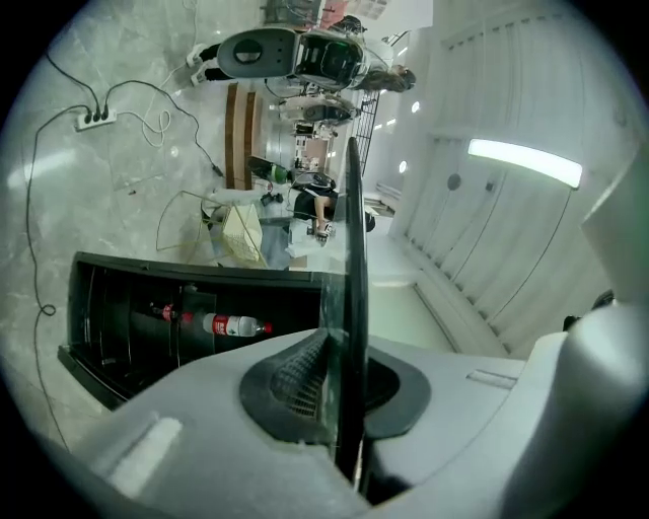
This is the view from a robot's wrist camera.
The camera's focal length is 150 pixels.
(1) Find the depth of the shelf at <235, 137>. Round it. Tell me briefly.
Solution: Looking through the camera, the shelf at <235, 137> is about 1.3 meters away.
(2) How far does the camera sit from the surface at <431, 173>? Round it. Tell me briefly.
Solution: In camera coordinates, the surface at <431, 173> has a depth of 2.1 meters.
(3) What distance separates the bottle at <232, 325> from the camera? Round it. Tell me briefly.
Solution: Along the camera's viewing axis, the bottle at <232, 325> is 0.4 meters out.
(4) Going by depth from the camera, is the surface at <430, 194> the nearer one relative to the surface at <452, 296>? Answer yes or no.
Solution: No
